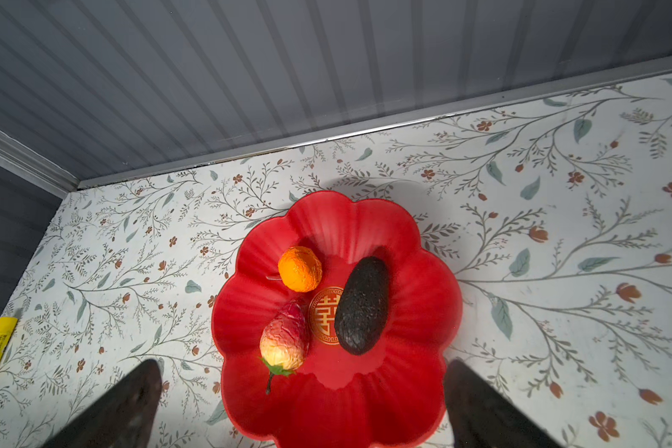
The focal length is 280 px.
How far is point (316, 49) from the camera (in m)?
0.38
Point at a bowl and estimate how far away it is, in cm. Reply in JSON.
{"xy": [353, 403], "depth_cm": 26.8}
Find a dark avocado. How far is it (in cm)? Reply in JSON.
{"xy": [361, 316], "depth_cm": 26.4}
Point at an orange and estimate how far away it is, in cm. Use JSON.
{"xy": [299, 270], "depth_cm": 31.4}
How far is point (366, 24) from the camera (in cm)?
34.4
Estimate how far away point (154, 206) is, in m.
0.54
